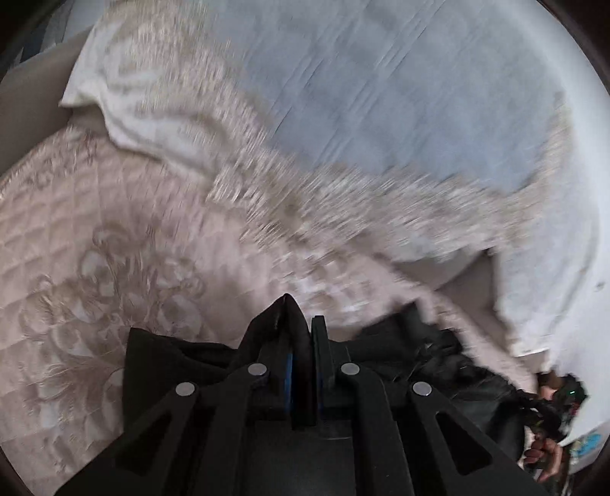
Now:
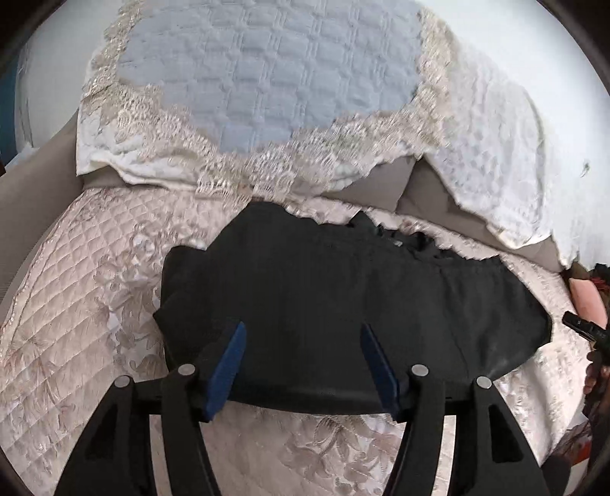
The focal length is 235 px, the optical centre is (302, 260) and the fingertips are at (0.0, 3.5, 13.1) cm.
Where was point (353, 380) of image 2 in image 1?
out of view
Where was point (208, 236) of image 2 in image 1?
[207, 295]
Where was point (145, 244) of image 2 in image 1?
[100, 280]
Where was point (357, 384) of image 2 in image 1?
out of view
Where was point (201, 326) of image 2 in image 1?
out of view
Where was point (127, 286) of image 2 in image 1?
[64, 362]
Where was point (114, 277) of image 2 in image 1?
[46, 332]
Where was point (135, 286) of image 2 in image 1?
[76, 367]
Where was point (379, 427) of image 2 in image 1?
out of view
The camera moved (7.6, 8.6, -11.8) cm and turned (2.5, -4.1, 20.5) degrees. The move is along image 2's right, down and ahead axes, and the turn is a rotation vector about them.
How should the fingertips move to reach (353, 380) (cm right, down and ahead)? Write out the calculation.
Same point in image 1: out of view, so can't triangulate
Depth by eye ≈ 14.3 cm
Right of the camera ≈ 3.5 cm
Down from the camera ≈ 8.2 cm
Offset = (right, down, depth) − fingertips = (3.5, 8.2, 14.3) − (0.0, 3.5, 13.1) = (3.5, 4.7, 1.2) cm
Would closing now pinch that exact spot? no
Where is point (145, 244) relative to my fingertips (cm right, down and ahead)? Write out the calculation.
Same point in image 1: (100, 280)
Lens distortion: too large to triangulate
Depth by eye ≈ 24.5 cm
Right of the camera ≈ -19.5 cm
Down from the camera ≈ -2.0 cm
Offset = (right, down, depth) − fingertips = (-19.5, -2.0, 24.5) − (0.0, 3.5, 13.1) = (-19.5, -5.5, 11.4) cm
Would closing now pinch that exact spot? no
